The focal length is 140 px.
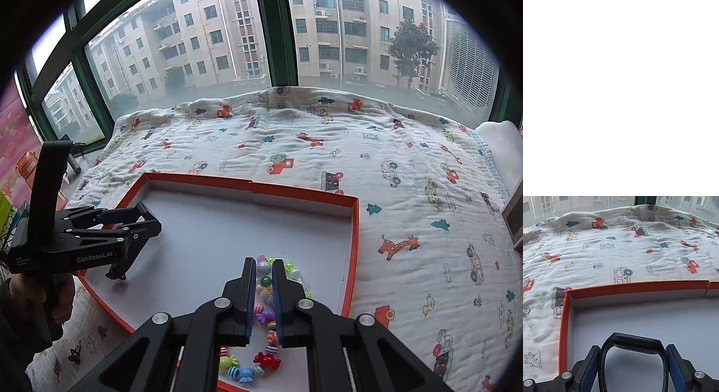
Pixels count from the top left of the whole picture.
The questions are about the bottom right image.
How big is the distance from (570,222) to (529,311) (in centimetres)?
22.7

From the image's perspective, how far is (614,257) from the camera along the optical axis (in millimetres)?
228

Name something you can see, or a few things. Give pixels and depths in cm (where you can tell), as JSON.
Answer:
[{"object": "orange-rimmed white tray", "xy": [632, 287], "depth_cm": 15.8}, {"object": "black watch", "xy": [663, 380]}, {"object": "white blanket", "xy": [591, 248], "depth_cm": 24.6}]

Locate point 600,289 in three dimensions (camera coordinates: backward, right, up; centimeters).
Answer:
(-15.3, -2.3, 0.5)

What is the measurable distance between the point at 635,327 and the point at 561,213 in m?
0.340

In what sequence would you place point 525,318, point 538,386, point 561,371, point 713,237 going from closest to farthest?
1. point 538,386
2. point 561,371
3. point 525,318
4. point 713,237

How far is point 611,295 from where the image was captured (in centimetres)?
16.0

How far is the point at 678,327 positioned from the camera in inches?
5.95

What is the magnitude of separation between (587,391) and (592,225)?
0.320m

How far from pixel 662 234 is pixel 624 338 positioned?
264mm

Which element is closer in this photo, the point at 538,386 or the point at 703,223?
the point at 538,386

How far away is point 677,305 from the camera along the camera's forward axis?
0.172 meters

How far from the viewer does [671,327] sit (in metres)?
0.151

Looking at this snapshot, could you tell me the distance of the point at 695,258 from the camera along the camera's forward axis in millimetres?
246

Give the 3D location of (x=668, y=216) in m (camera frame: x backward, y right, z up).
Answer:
(-0.317, 0.120, 0.212)

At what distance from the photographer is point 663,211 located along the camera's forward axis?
0.311 meters

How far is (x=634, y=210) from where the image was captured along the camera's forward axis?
0.988ft

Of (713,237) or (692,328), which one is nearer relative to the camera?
(692,328)
